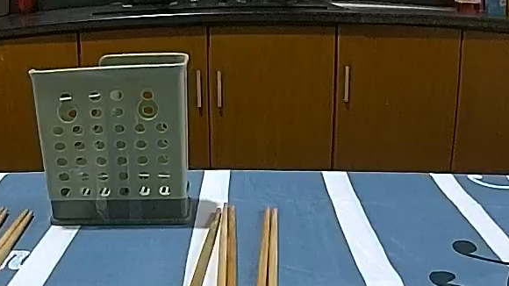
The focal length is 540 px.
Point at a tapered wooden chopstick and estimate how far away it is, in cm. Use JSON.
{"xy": [212, 232], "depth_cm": 46.2}
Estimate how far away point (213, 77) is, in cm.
156.4
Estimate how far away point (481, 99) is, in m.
1.595
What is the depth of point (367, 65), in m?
1.556
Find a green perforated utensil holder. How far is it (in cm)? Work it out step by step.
Pixel: (110, 122)
Opposite edges: (40, 139), (187, 137)
Apparent span = √((187 - 40)² + (139 - 137)²) = 147 px
Physical span ≈ 13.0 cm
Distance = focal length · physical span / apparent span = 540 · 13.0 / 147 = 47.8 cm
